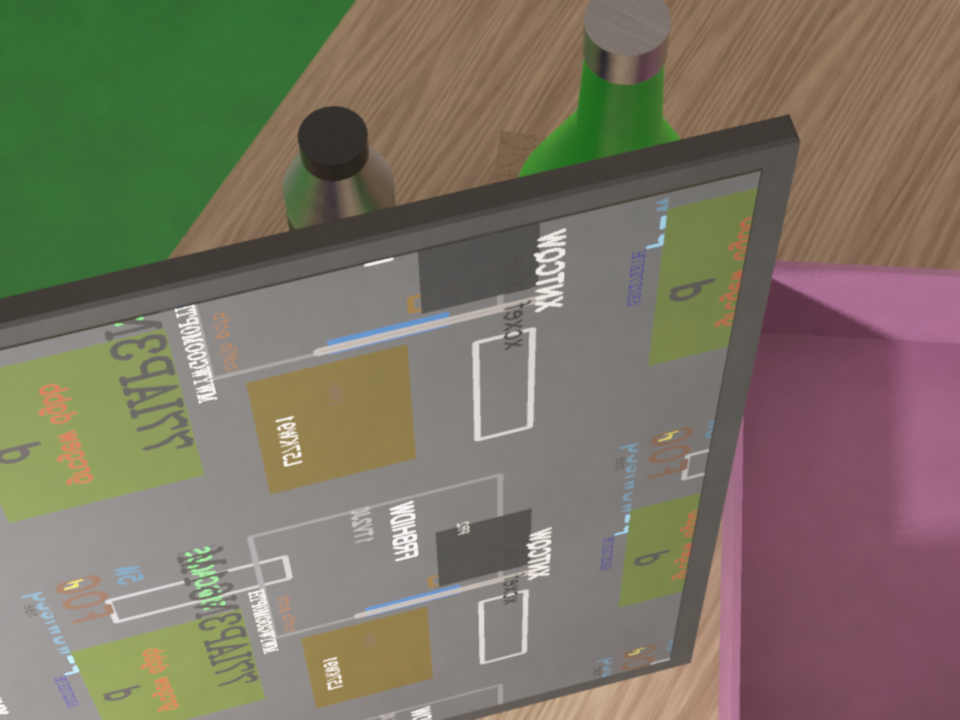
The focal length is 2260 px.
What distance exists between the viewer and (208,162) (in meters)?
1.93

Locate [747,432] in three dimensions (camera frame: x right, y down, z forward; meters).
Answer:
(0.122, 0.033, 1.033)

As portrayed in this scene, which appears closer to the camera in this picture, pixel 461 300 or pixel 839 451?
pixel 461 300

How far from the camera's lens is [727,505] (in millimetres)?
987

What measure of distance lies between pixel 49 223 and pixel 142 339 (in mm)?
1418

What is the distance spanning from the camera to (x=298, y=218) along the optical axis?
0.99 meters

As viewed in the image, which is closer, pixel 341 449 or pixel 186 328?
pixel 186 328

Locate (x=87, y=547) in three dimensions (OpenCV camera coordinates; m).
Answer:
(-0.106, 0.050, 0.607)

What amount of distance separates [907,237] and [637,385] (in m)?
0.51

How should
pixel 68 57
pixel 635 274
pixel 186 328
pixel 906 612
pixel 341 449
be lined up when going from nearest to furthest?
pixel 186 328
pixel 635 274
pixel 341 449
pixel 906 612
pixel 68 57

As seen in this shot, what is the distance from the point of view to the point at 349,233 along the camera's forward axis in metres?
0.51

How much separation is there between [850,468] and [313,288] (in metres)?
0.55

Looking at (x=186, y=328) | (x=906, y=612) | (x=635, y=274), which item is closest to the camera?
(x=186, y=328)

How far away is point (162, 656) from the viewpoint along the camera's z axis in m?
0.69

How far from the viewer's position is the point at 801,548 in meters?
1.01

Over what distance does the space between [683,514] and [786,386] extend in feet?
1.17

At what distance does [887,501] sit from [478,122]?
27.8cm

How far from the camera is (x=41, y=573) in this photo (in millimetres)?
614

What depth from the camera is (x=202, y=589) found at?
65.1 centimetres

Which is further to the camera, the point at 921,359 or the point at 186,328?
the point at 921,359

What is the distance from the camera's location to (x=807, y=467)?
102.4 centimetres

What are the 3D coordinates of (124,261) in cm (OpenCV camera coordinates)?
(-29.7, -8.2, 188.6)

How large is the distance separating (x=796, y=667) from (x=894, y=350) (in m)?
0.17
